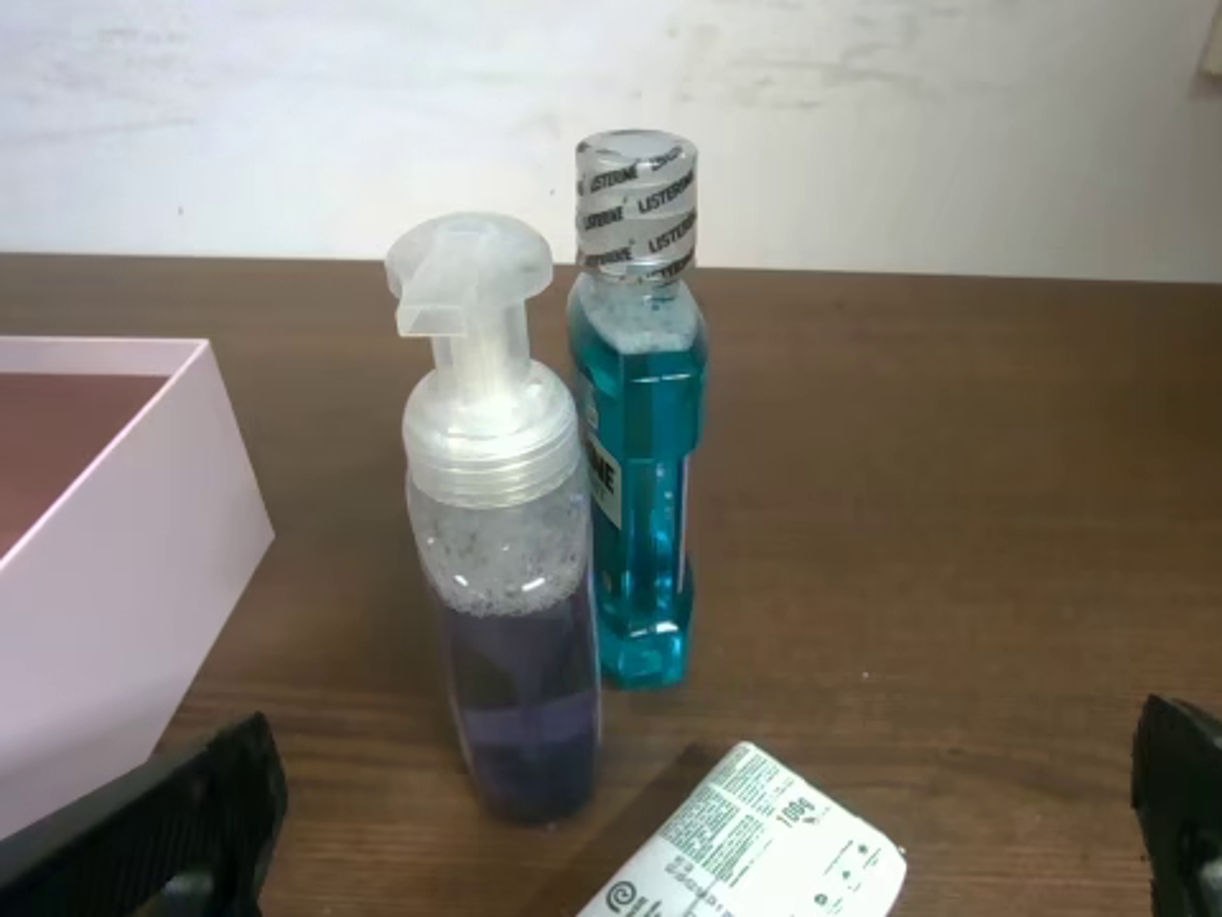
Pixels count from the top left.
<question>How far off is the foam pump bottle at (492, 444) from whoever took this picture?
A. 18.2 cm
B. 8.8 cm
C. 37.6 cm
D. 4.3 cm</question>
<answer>A</answer>
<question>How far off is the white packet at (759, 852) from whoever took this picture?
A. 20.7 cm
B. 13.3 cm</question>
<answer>A</answer>
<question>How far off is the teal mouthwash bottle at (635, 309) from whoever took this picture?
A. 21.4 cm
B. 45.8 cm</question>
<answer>A</answer>
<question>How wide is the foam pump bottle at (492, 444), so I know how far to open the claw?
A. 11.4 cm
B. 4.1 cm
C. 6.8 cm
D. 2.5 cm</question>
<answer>B</answer>
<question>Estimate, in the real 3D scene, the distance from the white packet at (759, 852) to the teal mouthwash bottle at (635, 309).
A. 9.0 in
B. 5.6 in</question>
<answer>B</answer>
